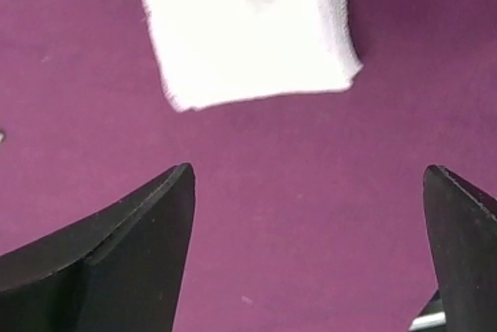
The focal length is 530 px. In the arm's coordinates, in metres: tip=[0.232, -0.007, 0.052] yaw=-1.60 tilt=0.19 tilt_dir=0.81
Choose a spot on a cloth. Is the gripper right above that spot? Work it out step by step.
Cloth: pixel (241, 38)
Where the gripper would land: (325, 90)
Gap right in the image: about -0.028 m
Gap up in the image: about 0.018 m
Image right, in the arm's axes = (cos(yaw), sin(yaw)) = (cos(-1.60), sin(-1.60)) = (-0.029, -1.000)
Image up, in the arm's axes = (-sin(yaw), cos(yaw)) = (1.000, -0.029)
Move = gap right * image right + gap up * image up = -0.028 * (-0.029, -1.000) + 0.018 * (1.000, -0.029) = (0.019, 0.027) m
Goal = tip + move = (0.232, -0.007) + (0.019, 0.027) = (0.251, 0.020) m
Length of the move = sqrt(0.019^2 + 0.027^2) = 0.033 m
Lined up (within 0.02 m)? 0.033 >= 0.02, so no
